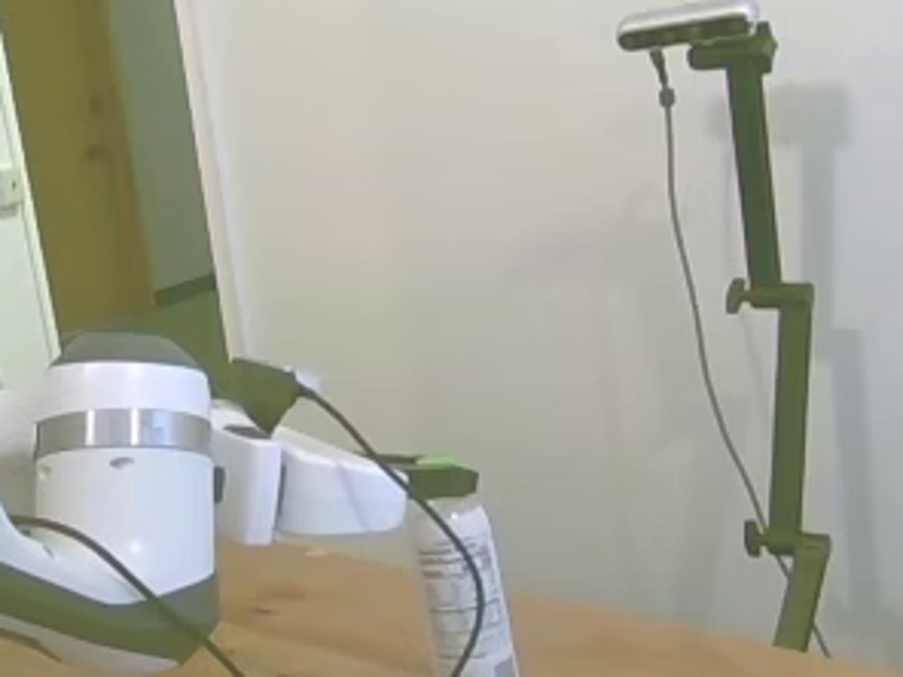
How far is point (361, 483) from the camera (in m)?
0.707
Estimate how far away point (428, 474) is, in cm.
81.1
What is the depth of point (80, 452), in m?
0.611
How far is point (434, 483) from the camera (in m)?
0.815
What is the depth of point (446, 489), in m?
0.822
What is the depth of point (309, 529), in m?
0.703
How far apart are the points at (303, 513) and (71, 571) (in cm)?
17.1
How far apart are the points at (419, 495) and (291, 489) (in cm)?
13.3
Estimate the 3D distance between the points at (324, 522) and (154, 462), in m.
0.141
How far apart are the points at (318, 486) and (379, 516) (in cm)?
4.3
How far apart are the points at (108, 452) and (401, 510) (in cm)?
19.8
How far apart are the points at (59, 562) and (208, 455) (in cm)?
9.9
